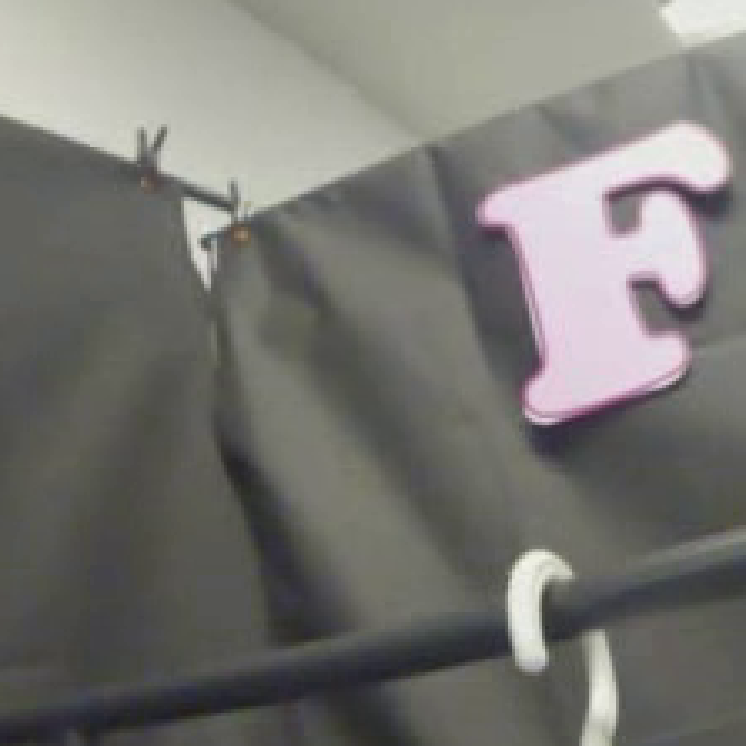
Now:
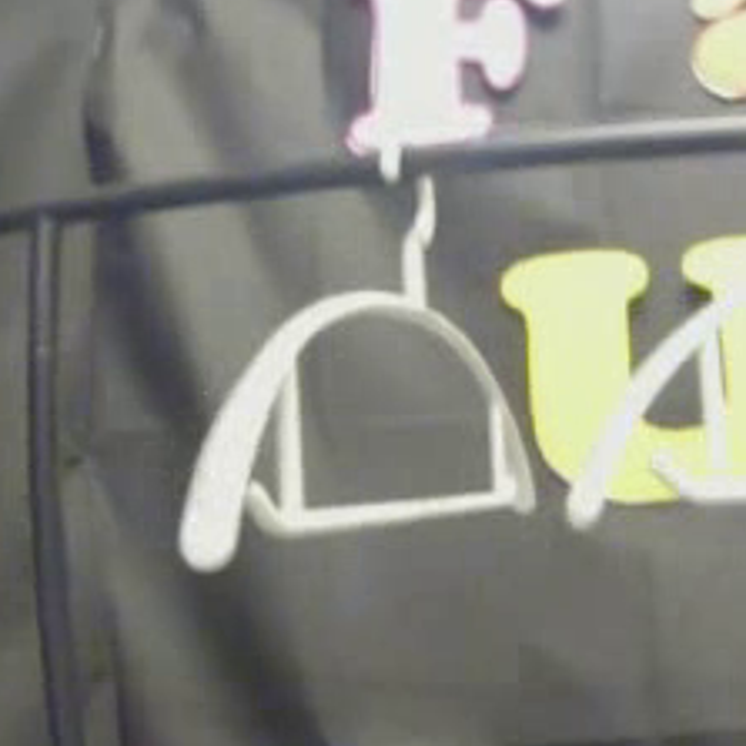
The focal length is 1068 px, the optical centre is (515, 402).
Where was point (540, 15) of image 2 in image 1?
[707, 201]
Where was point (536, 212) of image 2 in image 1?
out of view
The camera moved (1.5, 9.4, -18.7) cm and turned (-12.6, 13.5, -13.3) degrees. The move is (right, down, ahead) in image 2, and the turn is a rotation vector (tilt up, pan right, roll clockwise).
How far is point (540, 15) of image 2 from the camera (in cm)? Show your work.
In image 1: (707, 201)
Lens distortion: too large to triangulate
Depth by eye: about 146.9 cm
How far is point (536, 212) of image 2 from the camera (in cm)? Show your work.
In image 1: out of view, so can't triangulate
Depth by eye: about 141.1 cm
